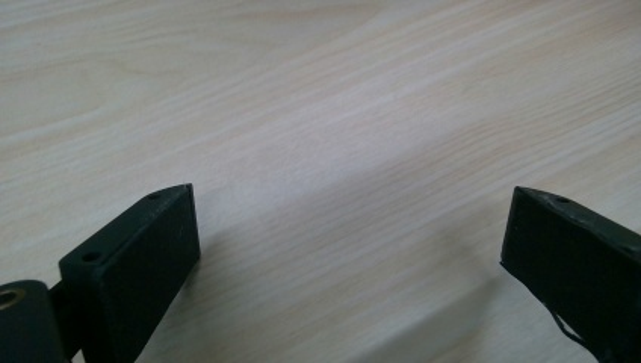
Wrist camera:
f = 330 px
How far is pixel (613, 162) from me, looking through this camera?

12.6 cm.

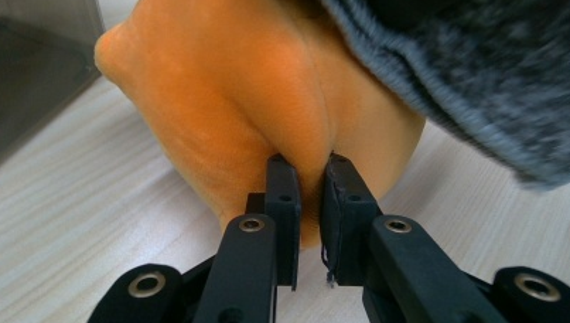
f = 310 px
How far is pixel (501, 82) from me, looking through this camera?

9.0 cm.

